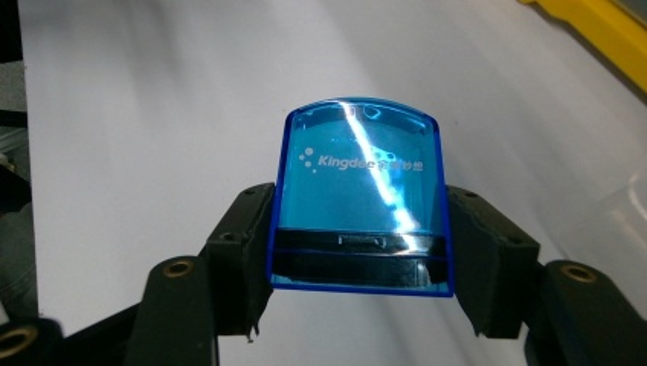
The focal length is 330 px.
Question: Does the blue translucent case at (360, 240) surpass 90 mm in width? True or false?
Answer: false

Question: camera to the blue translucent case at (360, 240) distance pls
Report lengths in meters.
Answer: 0.082 m

